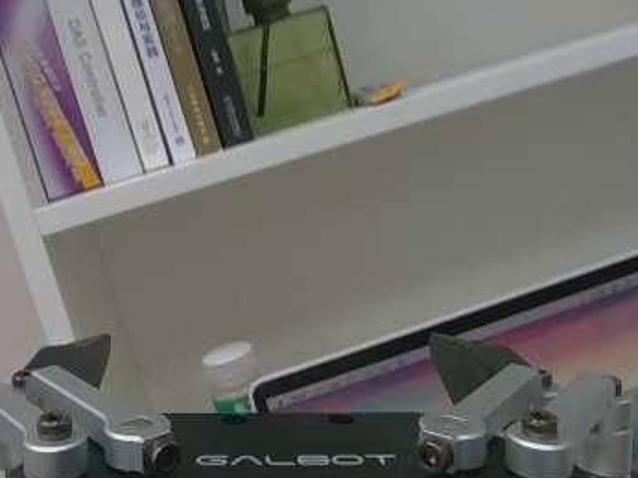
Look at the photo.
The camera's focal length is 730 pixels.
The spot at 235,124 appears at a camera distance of 53 centimetres.
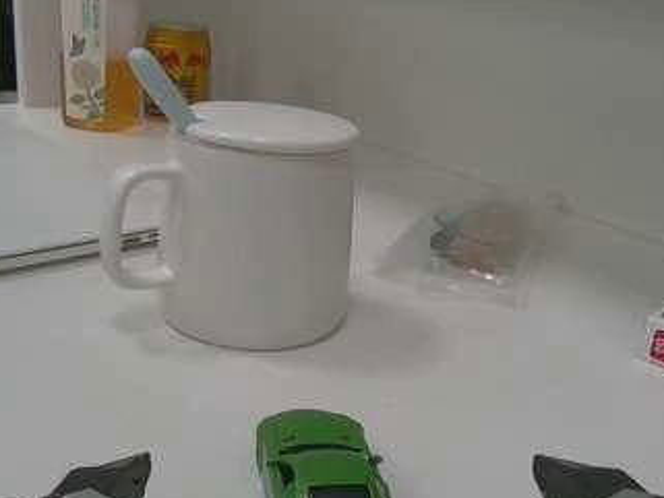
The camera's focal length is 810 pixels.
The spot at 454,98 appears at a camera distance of 70 centimetres.
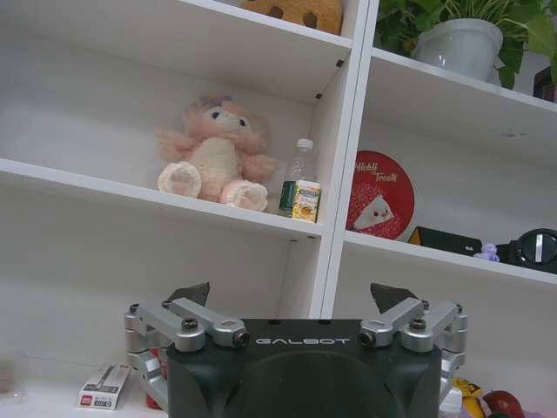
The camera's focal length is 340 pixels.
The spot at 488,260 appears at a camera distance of 62 centimetres.
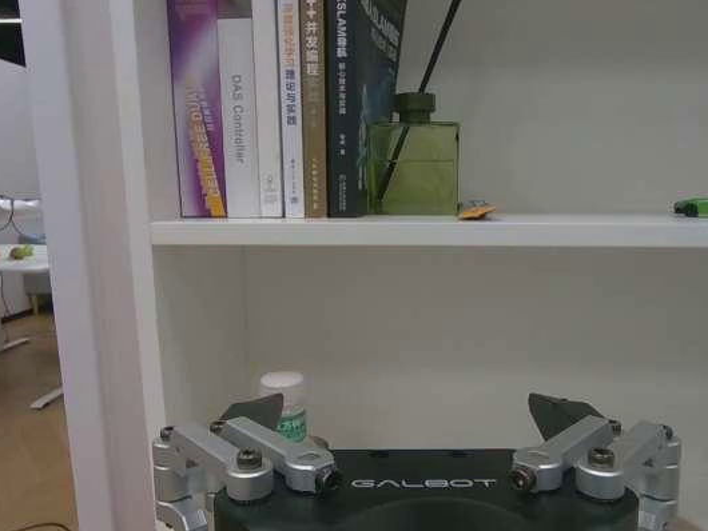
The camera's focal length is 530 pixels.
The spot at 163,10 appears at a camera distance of 45 centimetres.
